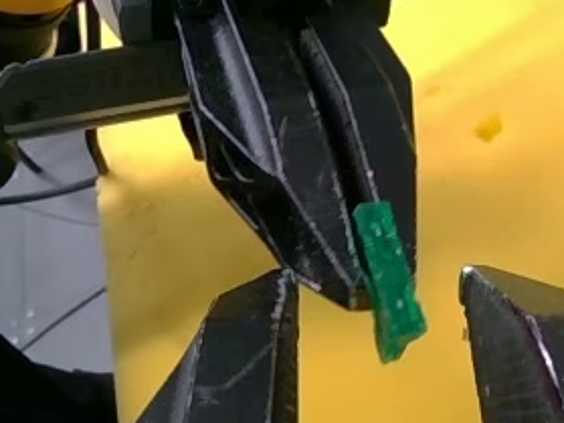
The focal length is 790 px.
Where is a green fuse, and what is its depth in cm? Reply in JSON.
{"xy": [387, 288], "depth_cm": 9.9}
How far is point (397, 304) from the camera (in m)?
0.097
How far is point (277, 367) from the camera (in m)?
0.072
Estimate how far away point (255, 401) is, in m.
0.067
